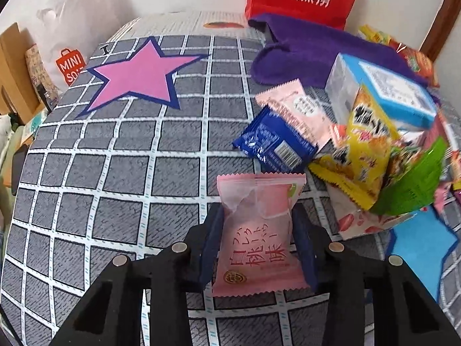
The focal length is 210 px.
Suppose the gripper picks items starting from the bottom of the frame and working up. Which of the pink sachet seen at (255, 260) or the blue packet seen at (268, 139) does it pick first? The pink sachet
Using screen coordinates where y increases downward, is the dy needed to move a cursor from the blue packet seen at (268, 139) to the pink sachet seen at (255, 260) negative or positive? Positive
If the pink sachet seen at (255, 260) were perfectly sharp in this shot, would any blur on the blue packet seen at (268, 139) come from it being behind the focus or in front of the focus? Behind the focus
In a depth image where larger numbers mean farther from the camera, which would have the smaller value, the blue packet seen at (268, 139) or the pink sachet seen at (255, 260)? The pink sachet
